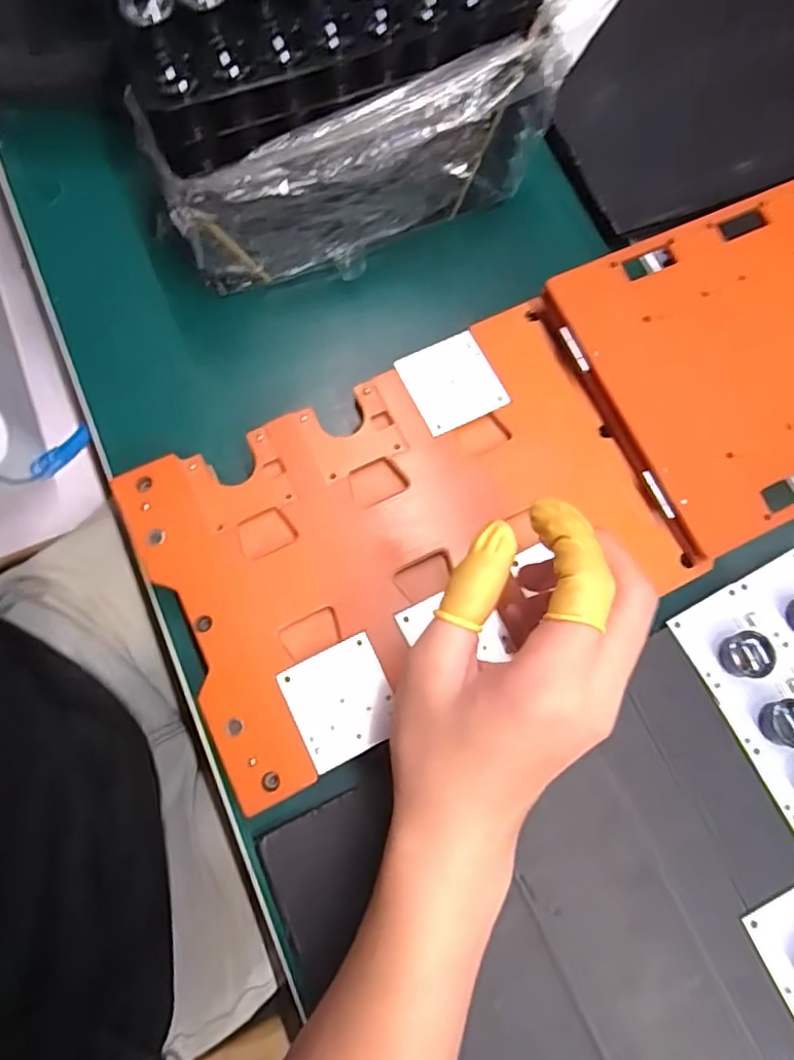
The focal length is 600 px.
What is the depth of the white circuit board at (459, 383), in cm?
31.6
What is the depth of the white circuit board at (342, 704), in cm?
27.0
